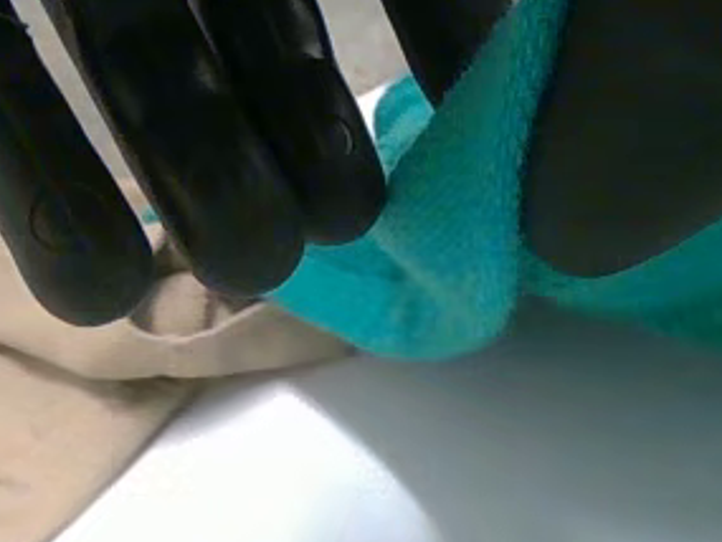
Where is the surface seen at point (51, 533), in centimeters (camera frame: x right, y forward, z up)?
(-9.6, 30.4, -8.1)

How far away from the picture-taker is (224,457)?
0.30 meters

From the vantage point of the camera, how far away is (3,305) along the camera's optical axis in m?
0.37

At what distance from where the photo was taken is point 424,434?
27.1cm

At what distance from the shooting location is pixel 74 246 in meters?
0.12

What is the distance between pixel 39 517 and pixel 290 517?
9.5 centimetres

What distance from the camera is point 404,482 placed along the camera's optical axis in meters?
0.26

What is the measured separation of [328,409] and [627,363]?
92 millimetres

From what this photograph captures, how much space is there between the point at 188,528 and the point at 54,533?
0.05m

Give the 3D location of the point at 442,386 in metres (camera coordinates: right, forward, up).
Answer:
(0.024, 0.289, -0.034)

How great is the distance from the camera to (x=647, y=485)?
0.720 ft

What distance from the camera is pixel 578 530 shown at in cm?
21.5

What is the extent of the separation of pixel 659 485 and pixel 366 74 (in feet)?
1.69

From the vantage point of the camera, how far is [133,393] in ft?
1.10

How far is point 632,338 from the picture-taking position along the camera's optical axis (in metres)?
0.27

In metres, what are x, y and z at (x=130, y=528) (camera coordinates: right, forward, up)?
(-0.068, 0.291, -0.076)
